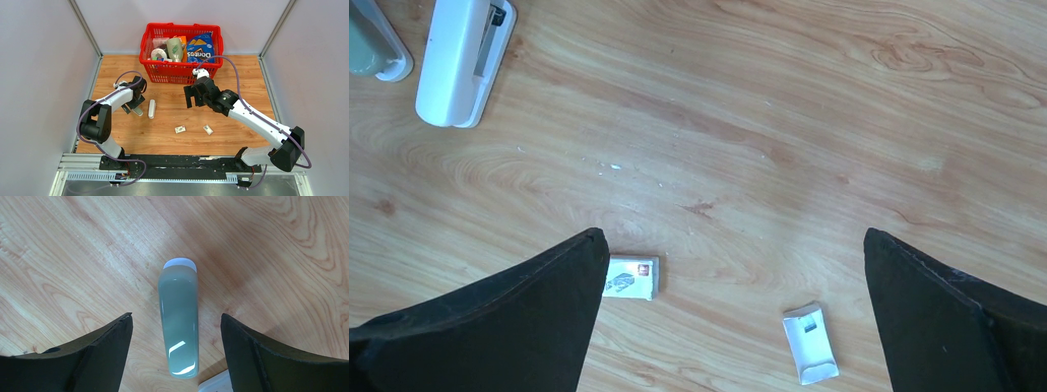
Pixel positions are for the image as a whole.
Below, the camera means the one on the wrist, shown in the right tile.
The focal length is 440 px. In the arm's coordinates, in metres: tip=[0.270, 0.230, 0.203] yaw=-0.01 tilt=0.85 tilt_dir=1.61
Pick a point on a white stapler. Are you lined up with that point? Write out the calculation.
White stapler: pixel (462, 52)
Spot straight below the gripper: (745, 203)
Error right in the picture ≈ -0.195 m
Error up in the picture ≈ 0.110 m
Picture right, in the arm's axes = (cos(yaw), sin(yaw)) = (cos(-0.01), sin(-0.01)) = (1.000, -0.010)
Picture up, in the arm's axes = (-sin(yaw), cos(yaw)) = (0.010, 1.000)
Move = error right * picture right + error up * picture up = -0.195 * (1.000, -0.010) + 0.110 * (0.010, 1.000) = (-0.194, 0.112) m
Target = tip + move = (0.270, 0.230) + (-0.194, 0.112) = (0.076, 0.342) m
Distance to move = sqrt((-0.194)^2 + 0.112^2) = 0.224 m
Lined up (within 0.02 m)? 0.224 >= 0.02, so no
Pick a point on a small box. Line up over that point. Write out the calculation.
Small box: pixel (632, 277)
Spot straight below the gripper: (745, 203)
Error right in the picture ≈ -0.084 m
Error up in the picture ≈ -0.054 m
Picture right, in the arm's axes = (cos(yaw), sin(yaw)) = (cos(-0.01), sin(-0.01)) = (1.000, -0.010)
Picture up, in the arm's axes = (-sin(yaw), cos(yaw)) = (0.010, 1.000)
Move = error right * picture right + error up * picture up = -0.084 * (1.000, -0.010) + (-0.054) * (0.010, 1.000) = (-0.085, -0.053) m
Target = tip + move = (0.270, 0.230) + (-0.085, -0.053) = (0.185, 0.177) m
Distance to move = sqrt((-0.085)^2 + (-0.053)^2) = 0.100 m
Lined up to begin with (within 0.02 m)? 0.100 >= 0.02, so no
